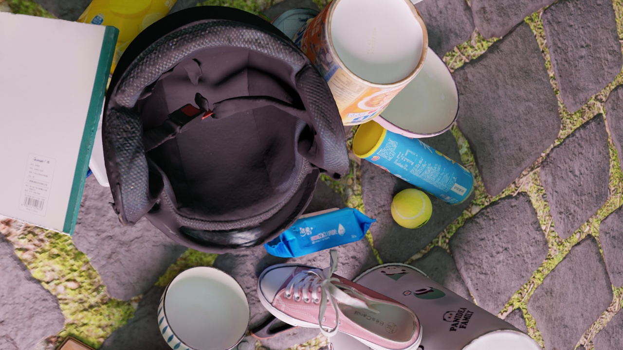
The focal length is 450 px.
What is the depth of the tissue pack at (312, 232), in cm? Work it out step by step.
Edges: (265, 248), (374, 219)
Actual span parallel to the image plane ≈ 16.1 cm
Span in the image = √((374 − 265)² + (248 − 219)²) = 113 px
Depth = focal length × actual span ÷ span in the image = 450 × 16.1 ÷ 113 = 64.1 cm
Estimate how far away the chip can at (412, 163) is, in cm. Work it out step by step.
Edges: (356, 131), (472, 191)
Actual span parallel to the image plane ≈ 20.9 cm
Span in the image = √((472 − 356)² + (191 − 131)²) = 131 px
Depth = focal length × actual span ÷ span in the image = 450 × 20.9 ÷ 131 = 71.8 cm
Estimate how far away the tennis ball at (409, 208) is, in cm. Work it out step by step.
Edges: (390, 208), (432, 208)
Actual span parallel to the image plane ≈ 6.8 cm
Span in the image = 432 − 390 = 42 px
Depth = focal length × actual span ÷ span in the image = 450 × 6.8 ÷ 42 = 72.9 cm
